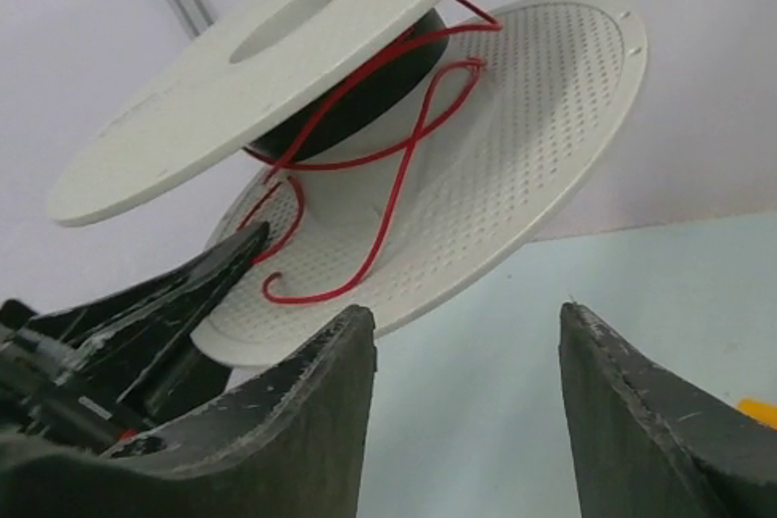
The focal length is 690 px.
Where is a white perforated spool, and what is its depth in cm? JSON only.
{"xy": [504, 159], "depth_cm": 21.3}
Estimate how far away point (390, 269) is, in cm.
20.6
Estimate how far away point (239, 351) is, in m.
0.217
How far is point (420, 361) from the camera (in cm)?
70.4
